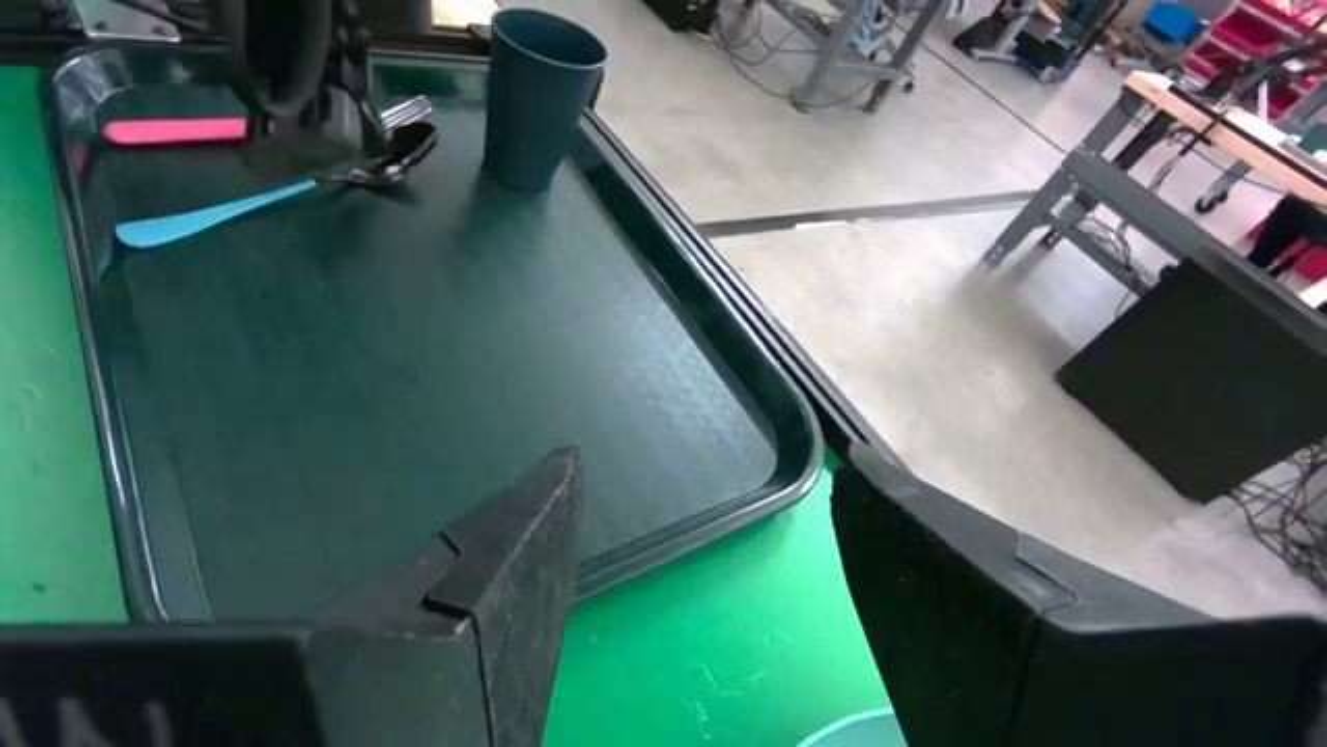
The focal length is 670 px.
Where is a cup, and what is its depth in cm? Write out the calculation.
Location: (546, 69)
Opposite edges: (489, 96), (588, 104)
Size in pixels = √((588 - 489)² + (104 - 96)²) = 99 px
Real size ≈ 6.9 cm
Depth = focal length · real size / size in pixels = 670 · 6.9 / 99 = 46.7 cm
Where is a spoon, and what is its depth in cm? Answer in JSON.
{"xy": [150, 231], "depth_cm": 36.8}
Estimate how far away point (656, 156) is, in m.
2.517
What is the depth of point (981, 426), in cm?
206.0
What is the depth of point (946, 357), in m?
2.260
